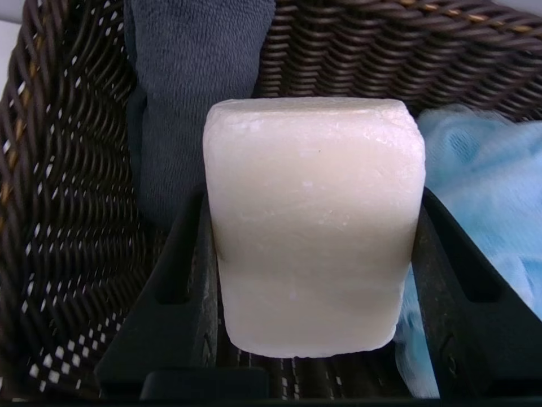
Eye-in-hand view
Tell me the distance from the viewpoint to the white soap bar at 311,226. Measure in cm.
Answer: 9.7 cm.
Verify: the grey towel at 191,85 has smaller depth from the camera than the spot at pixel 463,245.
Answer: No.
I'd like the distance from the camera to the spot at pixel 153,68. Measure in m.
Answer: 0.150 m.
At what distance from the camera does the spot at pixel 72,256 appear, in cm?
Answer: 16.3 cm.
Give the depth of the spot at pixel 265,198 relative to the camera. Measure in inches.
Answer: 3.7 in.
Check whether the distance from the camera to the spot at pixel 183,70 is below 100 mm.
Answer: No.
